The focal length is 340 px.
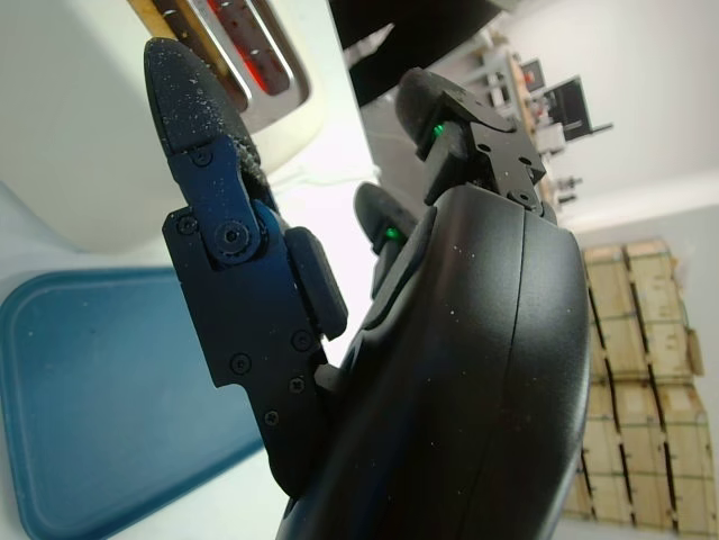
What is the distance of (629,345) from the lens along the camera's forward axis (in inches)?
129.32

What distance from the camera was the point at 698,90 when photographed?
257.1 cm

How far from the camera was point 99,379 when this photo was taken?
237mm

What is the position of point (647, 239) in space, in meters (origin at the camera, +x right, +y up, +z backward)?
(2.673, 0.222, -2.971)

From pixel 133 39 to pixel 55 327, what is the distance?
0.188m

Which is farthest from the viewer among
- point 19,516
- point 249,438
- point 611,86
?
point 611,86

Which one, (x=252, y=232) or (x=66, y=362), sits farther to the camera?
(x=66, y=362)

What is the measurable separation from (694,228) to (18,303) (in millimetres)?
3986

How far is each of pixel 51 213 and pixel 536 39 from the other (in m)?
3.892

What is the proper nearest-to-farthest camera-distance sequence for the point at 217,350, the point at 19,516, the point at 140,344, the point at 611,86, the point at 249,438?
the point at 217,350, the point at 19,516, the point at 140,344, the point at 249,438, the point at 611,86

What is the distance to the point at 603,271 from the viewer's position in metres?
3.241

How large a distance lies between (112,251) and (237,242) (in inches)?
9.36

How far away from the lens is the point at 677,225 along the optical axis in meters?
2.797

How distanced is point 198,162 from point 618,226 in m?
3.935

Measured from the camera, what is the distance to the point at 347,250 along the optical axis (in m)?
0.495

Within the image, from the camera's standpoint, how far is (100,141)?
0.185 meters

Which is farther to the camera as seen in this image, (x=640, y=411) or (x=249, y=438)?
(x=640, y=411)

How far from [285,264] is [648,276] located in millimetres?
4044

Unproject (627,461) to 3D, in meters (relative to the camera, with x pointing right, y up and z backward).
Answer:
(2.620, -1.852, -3.086)

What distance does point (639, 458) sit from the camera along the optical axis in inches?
119.08

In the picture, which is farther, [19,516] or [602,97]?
[602,97]

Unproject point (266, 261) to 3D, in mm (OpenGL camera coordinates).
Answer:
(-17, 1, -72)

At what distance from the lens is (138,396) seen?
256 millimetres
